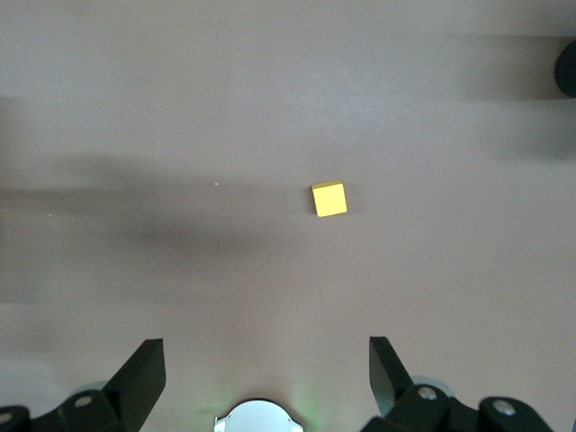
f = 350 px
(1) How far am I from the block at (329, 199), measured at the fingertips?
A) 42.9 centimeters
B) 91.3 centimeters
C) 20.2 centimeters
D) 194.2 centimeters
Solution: A)
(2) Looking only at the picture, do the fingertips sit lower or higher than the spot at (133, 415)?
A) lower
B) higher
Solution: B)
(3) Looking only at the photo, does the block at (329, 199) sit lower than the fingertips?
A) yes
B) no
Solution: B)
